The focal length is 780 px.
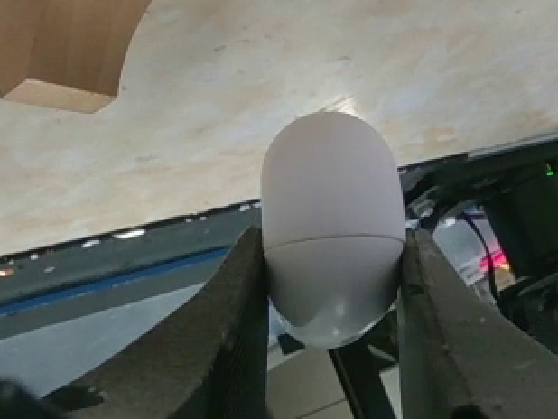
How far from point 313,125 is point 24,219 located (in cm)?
19.0

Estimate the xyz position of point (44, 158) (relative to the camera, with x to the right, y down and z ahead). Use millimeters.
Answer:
(-73, -17, 251)

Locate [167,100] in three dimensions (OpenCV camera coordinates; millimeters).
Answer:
(-34, -34, 241)

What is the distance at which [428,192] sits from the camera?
18.85 inches

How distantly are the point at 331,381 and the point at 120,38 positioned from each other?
4.46m

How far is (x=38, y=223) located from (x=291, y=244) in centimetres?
20.2

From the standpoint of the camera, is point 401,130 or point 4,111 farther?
point 401,130

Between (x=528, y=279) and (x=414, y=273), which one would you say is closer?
(x=414, y=273)

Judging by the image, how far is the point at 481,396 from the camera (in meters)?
0.07

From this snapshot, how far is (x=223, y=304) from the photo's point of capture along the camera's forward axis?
0.346ft

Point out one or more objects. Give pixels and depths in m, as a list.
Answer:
- case (334, 195): 0.128 m

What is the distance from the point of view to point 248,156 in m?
0.32

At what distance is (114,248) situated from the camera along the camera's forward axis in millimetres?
372

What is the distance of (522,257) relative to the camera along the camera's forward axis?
507 millimetres

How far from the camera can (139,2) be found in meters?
0.16

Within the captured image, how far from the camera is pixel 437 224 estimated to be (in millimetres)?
534

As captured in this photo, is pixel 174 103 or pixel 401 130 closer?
pixel 174 103

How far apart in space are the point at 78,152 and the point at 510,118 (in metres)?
0.25
